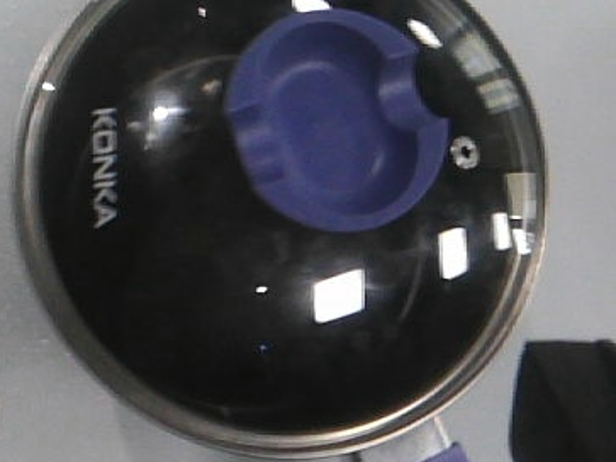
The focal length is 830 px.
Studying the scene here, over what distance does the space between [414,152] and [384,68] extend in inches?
0.95

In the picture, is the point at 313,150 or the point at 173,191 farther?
the point at 173,191

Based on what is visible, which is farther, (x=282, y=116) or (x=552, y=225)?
(x=552, y=225)

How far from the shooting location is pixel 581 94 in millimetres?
399

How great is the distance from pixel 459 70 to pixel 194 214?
0.101 m

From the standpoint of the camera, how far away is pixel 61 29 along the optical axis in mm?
256

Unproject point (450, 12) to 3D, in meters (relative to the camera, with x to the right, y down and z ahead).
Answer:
(0.048, -0.074, 0.282)

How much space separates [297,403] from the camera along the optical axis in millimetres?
251

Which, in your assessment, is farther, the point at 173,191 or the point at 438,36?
the point at 438,36

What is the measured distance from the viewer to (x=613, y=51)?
1.337 ft

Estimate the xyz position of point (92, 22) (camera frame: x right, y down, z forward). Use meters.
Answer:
(-0.068, -0.066, 0.257)

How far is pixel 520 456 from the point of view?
0.108 meters

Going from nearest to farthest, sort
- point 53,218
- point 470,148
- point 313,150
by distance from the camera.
point 313,150, point 53,218, point 470,148

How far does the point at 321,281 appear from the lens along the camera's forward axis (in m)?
0.252

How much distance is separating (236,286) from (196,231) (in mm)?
20

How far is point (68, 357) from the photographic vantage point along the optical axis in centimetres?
32.2

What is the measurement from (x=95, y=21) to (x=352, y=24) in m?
0.087

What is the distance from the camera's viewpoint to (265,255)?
24.9cm

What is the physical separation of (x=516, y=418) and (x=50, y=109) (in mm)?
185

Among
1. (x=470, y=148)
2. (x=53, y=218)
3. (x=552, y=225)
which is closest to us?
(x=53, y=218)

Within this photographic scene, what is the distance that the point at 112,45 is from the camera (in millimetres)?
255

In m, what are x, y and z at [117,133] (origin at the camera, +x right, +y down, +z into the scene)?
(-0.057, -0.029, 0.248)

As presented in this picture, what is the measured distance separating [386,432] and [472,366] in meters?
0.035
